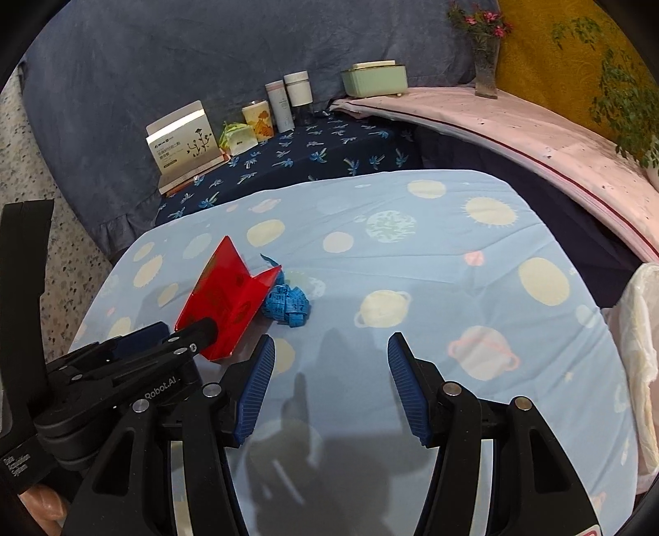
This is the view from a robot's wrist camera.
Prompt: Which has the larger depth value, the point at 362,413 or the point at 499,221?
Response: point at 499,221

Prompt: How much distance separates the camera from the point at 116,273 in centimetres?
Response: 33.7

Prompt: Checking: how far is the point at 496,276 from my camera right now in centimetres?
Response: 17.8

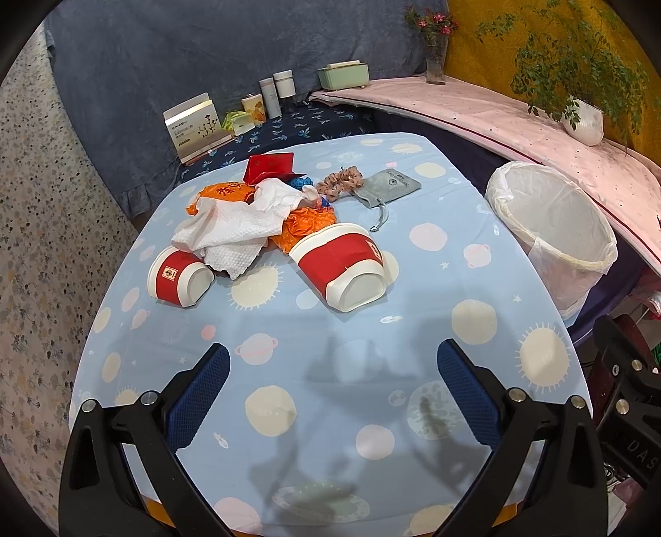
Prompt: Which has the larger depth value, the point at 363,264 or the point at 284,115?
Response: point at 284,115

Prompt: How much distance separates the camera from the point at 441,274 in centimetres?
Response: 25.2

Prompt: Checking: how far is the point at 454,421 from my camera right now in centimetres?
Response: 15.7

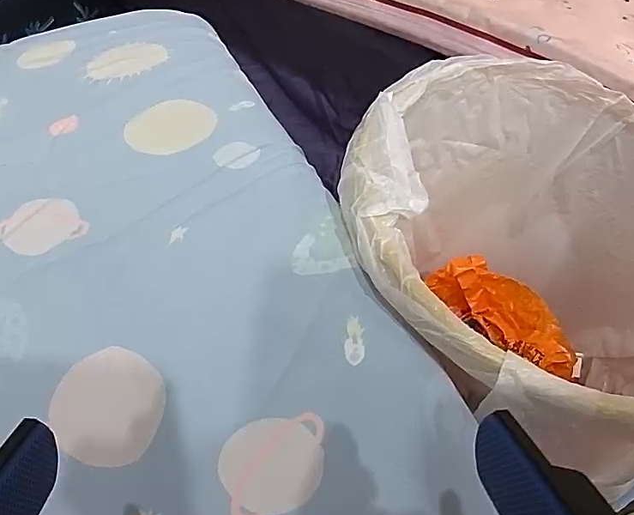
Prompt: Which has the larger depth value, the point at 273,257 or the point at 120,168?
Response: point at 120,168

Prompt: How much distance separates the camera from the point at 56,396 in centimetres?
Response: 17.7

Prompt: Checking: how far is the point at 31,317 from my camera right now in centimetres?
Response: 20.0

